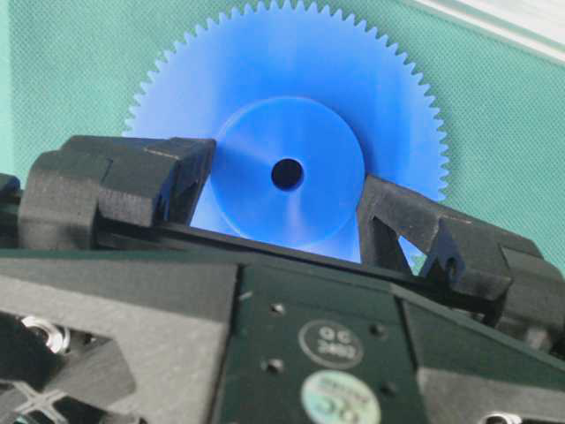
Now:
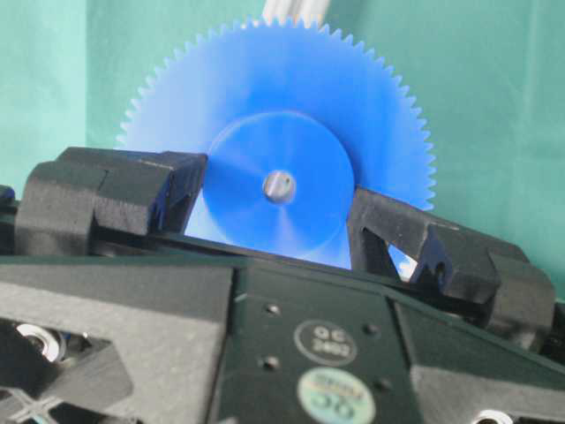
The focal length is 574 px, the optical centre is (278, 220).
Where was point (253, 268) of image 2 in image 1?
moved
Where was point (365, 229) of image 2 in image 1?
moved
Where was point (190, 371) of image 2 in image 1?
moved
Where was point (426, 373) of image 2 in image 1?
moved
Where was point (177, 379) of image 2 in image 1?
moved
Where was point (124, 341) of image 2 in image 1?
moved
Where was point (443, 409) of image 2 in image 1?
moved
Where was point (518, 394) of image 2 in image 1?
moved
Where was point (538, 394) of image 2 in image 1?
moved
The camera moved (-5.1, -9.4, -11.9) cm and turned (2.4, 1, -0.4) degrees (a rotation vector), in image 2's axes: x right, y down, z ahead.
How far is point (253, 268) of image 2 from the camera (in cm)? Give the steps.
Same point in image 1: it moved, so can't triangulate
Depth ≈ 10.4 cm
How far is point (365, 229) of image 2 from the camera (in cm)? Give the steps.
Same point in image 1: it moved, so can't triangulate
Depth ≈ 17.3 cm
